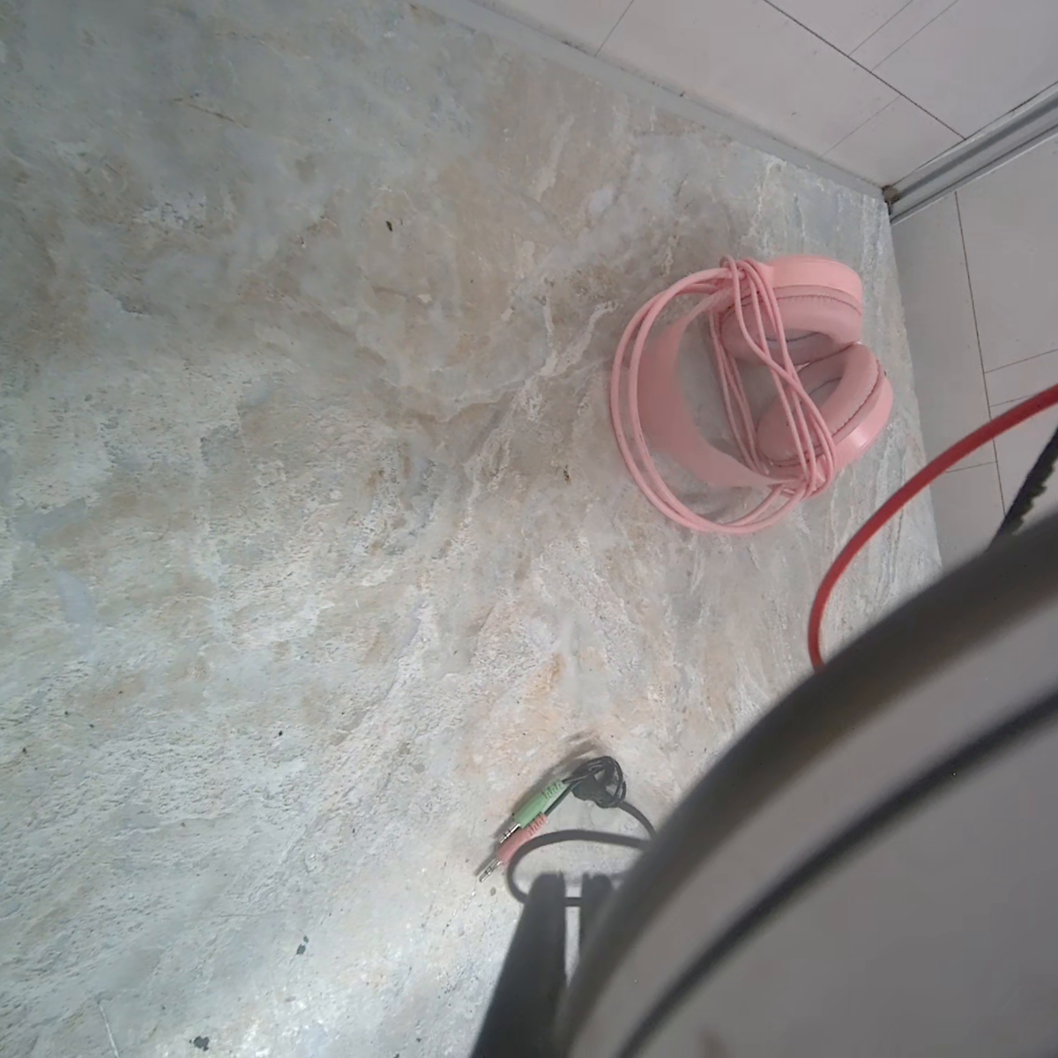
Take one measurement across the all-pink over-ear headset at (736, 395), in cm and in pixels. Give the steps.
True size: about 20.4 cm
Edges: (614, 432), (873, 355)
Size in the image = sqrt((873 - 614)^2 + (432 - 355)^2) = 270 px
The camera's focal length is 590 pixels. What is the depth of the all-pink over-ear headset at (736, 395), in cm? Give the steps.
Depth = focal length * true size / size in the image = 590 * 20.4 / 270 = 44.6 cm
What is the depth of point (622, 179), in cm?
44.2
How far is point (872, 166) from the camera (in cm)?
67.1
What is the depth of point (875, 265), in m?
0.66
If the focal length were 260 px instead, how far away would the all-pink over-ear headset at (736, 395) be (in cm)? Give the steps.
Depth = focal length * true size / size in the image = 260 * 20.4 / 270 = 19.6 cm
